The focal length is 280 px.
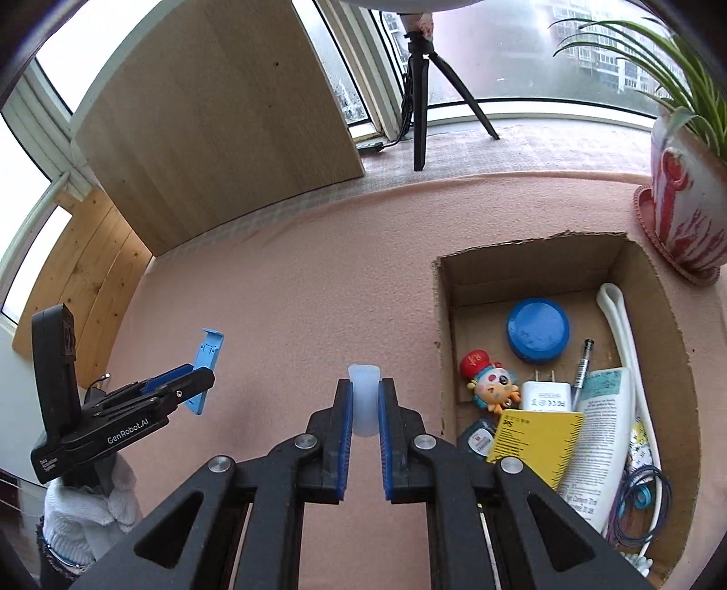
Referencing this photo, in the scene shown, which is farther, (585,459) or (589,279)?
(589,279)

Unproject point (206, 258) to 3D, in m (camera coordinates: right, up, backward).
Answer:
(-0.272, 0.098, -0.419)

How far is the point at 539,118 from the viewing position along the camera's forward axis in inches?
12.74

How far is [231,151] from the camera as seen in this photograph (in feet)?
1.122

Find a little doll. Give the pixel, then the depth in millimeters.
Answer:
(489, 381), 164 millimeters

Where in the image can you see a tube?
(600, 436)

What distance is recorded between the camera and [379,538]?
15.9cm

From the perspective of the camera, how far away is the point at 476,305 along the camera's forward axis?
0.216 meters

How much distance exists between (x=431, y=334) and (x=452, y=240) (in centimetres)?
10.1

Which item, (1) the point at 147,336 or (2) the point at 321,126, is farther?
(1) the point at 147,336

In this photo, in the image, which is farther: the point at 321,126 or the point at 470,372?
the point at 321,126

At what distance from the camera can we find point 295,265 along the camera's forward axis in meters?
0.321

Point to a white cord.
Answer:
[623,327]

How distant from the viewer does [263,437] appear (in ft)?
0.755

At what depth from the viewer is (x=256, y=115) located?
0.973ft

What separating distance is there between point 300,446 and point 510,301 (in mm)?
198

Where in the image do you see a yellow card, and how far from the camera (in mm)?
(536, 440), 124 mm

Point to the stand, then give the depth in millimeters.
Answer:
(207, 359), 208 millimeters

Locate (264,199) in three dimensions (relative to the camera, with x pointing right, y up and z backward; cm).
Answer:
(-16.5, 19.0, -41.2)

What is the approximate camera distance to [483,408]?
6.53 inches

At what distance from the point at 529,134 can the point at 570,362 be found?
14.22 inches

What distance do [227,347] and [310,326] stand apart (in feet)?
0.376

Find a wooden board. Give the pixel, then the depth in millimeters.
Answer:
[218,123], 301 millimeters
